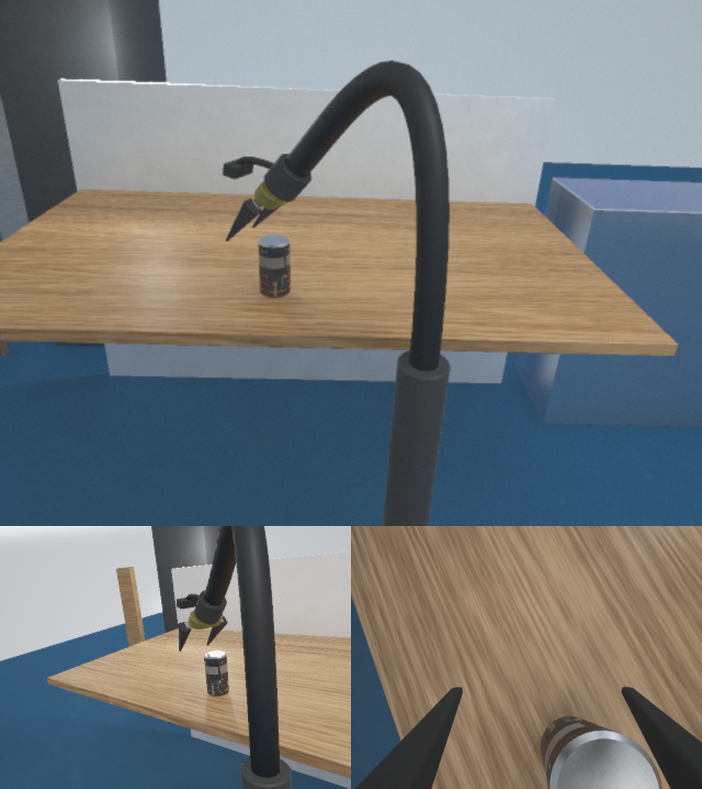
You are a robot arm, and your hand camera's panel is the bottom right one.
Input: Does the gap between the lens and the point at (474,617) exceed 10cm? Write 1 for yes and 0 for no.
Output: 1
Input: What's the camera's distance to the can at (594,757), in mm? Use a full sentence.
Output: The can at (594,757) has a depth from the camera of 129mm.
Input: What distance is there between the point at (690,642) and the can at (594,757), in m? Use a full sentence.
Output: The segment joining the point at (690,642) and the can at (594,757) has a length of 0.221m.
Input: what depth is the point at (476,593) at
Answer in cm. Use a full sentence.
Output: From the viewpoint of this photo, the point at (476,593) is 28.2cm away.
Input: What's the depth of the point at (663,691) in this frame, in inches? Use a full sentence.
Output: The distance between the lens and the point at (663,691) is 10.0in.
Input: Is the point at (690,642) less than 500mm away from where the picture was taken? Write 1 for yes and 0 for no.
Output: 1
